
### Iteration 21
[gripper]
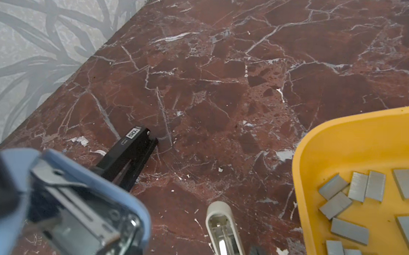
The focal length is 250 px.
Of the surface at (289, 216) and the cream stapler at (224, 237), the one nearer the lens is the cream stapler at (224, 237).

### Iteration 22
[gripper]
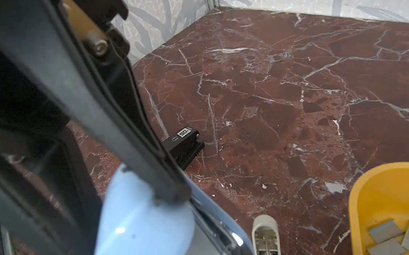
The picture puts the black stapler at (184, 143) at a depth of 357 millimetres.
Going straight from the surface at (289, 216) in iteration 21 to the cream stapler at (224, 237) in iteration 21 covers 81 millimetres.
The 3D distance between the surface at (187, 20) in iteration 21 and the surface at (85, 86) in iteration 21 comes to 275 millimetres.
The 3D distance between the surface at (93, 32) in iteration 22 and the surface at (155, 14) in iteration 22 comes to 688 millimetres.
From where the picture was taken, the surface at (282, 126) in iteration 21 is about 319 millimetres away.
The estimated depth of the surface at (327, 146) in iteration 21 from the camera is 239 millimetres.
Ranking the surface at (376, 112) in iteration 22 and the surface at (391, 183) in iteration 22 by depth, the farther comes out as the surface at (376, 112) in iteration 22.
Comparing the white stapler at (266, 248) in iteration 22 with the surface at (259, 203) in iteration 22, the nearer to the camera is the white stapler at (266, 248) in iteration 22.
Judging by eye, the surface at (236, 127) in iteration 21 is 342 millimetres from the camera.
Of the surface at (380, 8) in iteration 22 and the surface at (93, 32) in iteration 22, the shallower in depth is the surface at (93, 32) in iteration 22.
